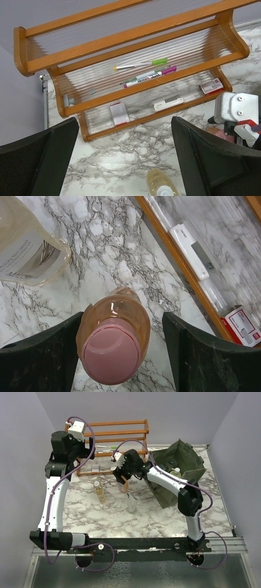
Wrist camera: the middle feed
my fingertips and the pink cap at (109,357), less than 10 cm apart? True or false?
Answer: True.
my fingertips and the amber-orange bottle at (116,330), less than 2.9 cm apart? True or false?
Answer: False.
